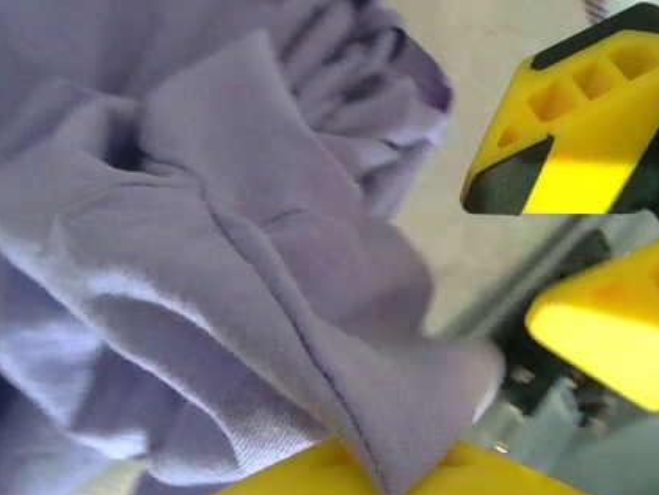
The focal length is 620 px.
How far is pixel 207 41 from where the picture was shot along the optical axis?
28.3 centimetres

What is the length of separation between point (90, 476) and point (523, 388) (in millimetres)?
309

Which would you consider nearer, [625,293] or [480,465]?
[480,465]

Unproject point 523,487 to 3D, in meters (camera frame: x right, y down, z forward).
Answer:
(0.023, 0.028, 0.070)

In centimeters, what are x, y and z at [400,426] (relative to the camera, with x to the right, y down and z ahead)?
(0.9, 2.3, 7.9)

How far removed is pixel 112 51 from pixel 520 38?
1.242 ft

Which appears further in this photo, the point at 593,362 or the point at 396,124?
the point at 396,124

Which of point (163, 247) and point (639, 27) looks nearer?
point (163, 247)

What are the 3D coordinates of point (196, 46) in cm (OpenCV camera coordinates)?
(-5.9, -9.0, 27.9)

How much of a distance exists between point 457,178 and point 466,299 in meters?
0.087

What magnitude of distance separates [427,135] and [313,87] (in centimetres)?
9.8

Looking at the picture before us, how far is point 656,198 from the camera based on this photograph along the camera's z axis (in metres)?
0.186

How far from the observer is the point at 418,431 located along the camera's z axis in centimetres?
8.0

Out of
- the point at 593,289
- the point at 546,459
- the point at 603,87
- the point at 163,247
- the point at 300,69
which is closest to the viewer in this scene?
the point at 163,247

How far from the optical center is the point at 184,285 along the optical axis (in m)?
0.092

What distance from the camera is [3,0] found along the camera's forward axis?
224 mm

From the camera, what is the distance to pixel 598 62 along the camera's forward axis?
0.481ft

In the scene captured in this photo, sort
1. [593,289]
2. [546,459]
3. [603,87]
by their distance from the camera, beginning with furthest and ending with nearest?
[546,459] → [603,87] → [593,289]

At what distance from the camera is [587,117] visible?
14.1 cm

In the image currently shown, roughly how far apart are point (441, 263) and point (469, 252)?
1.28 inches

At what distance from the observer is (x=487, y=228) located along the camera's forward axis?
0.456 metres

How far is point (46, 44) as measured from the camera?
0.234m

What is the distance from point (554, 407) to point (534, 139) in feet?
1.300
